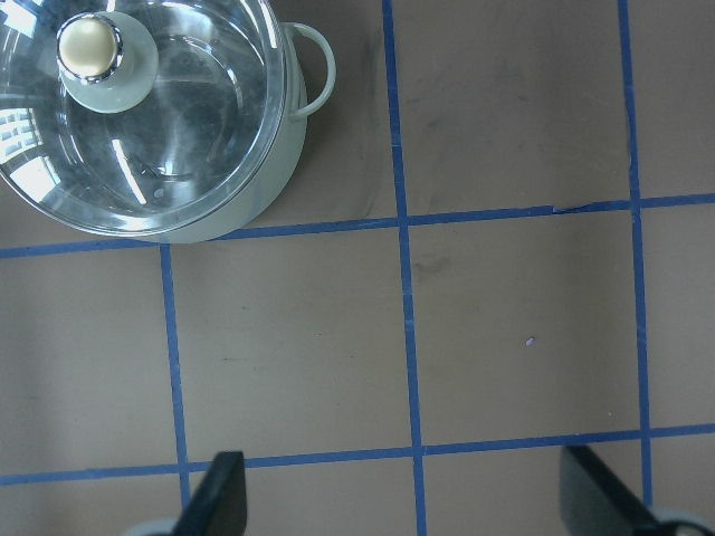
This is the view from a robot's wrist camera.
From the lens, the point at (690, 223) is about 52 cm away.
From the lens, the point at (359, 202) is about 52 cm away.
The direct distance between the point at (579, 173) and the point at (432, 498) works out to 37 cm.
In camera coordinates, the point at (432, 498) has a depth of 54 cm.
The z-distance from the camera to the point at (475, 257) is 52 cm.
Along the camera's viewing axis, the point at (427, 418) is 53 cm out.
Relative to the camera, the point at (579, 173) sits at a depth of 52 cm.
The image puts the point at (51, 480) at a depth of 54 cm.
